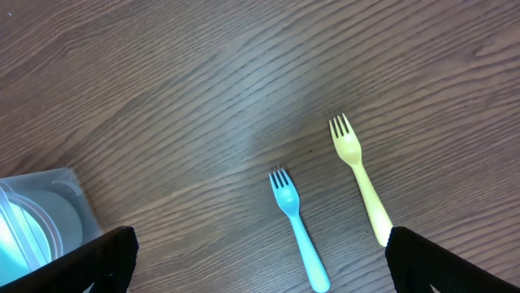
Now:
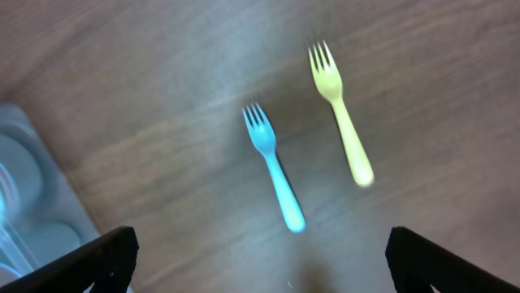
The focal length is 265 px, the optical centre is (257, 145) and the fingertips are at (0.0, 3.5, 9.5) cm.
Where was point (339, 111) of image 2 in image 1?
[359, 175]
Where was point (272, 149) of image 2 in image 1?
[296, 211]
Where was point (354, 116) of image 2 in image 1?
[374, 179]
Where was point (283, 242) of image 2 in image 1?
out of view
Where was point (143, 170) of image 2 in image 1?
[174, 227]
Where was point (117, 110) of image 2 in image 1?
[154, 171]
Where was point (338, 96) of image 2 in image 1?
[358, 161]
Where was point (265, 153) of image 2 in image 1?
[290, 214]
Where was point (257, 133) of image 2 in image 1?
[282, 196]
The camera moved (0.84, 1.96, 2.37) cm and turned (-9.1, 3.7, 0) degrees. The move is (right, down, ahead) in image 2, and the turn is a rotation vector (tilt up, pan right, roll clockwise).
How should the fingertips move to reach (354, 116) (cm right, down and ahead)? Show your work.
In image 1: (374, 179)
Lens distortion: small
Corrected for the turn = (374, 179) rotated by (9.1, -3.7, 0) degrees = (353, 136)
Disparity in y = 136 - 116 = 20 px
Pixels from centre = 136 - 145 = -9 px
Depth = (focal length · move down - pixels from centre · move ahead) / disparity = (265 · 1.96 - (-9) · 2.37) / 20 = (519.4 - (-21.33)) / 20 = 540.73 / 20 = 27.0 cm
Right of the camera = (x - centre x) · depth / focal length = (354 - 257) · 27.0 / 265 = 9.9 cm
Down from the camera = (y - centre y) · depth / focal length = (116 - 145) · 27.0 / 265 = -3.0 cm
Offset = (right, down, depth) - fingertips = (9.9, -3.0, 27.0) - (0.0, 3.5, 9.5) = (9.9, -6.5, 17.5) cm
Between the fingers? no
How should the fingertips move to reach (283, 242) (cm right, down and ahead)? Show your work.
In image 1: out of view, so can't triangulate
Depth by eye ≈ 32.6 cm
Right of the camera = (x - centre x) · depth / focal length = (283 - 257) · 32.6 / 265 = 3.2 cm
Down from the camera = (y - centre y) · depth / focal length = (242 - 145) · 32.6 / 265 = 11.9 cm
Offset = (right, down, depth) - fingertips = (3.2, 11.9, 32.6) - (0.0, 3.5, 9.5) = (3.2, 8.4, 23.1) cm
Between the fingers? no
